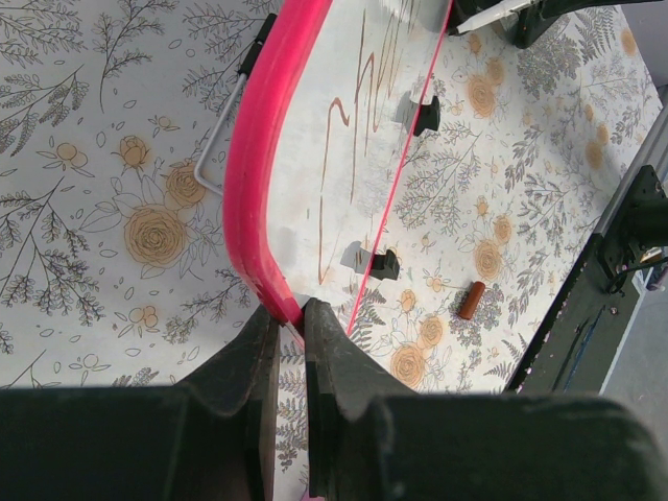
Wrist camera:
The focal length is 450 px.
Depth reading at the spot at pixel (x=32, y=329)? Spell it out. nine inches
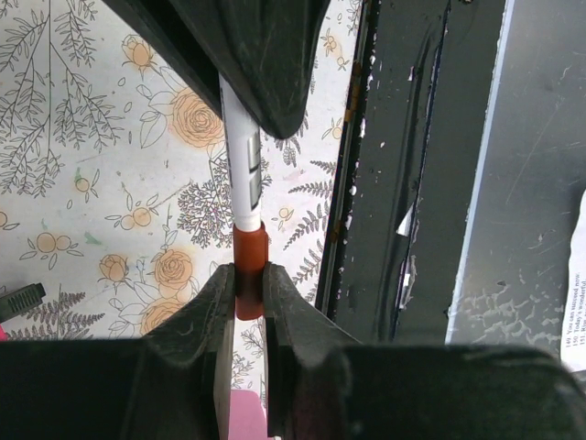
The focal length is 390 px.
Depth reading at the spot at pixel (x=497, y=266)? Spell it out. fifteen inches
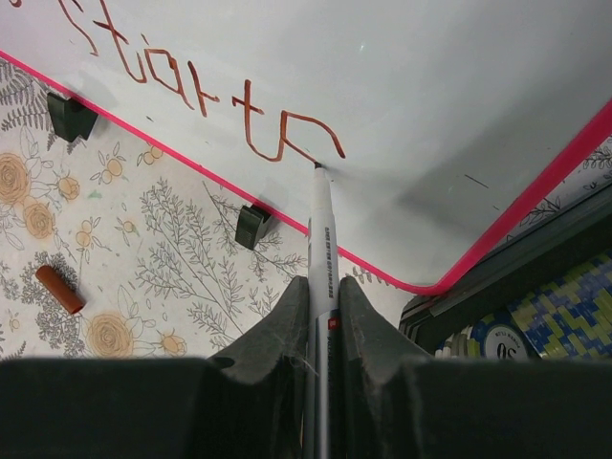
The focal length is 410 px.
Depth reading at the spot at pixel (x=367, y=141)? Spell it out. six inches
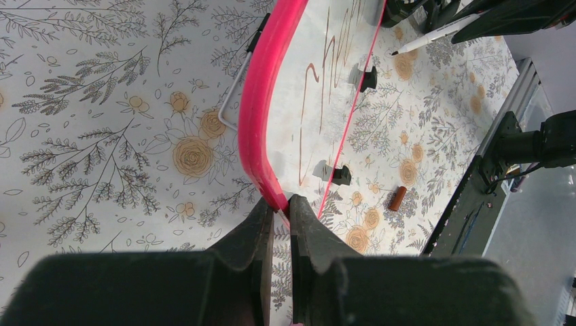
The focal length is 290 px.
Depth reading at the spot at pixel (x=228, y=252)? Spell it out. three inches
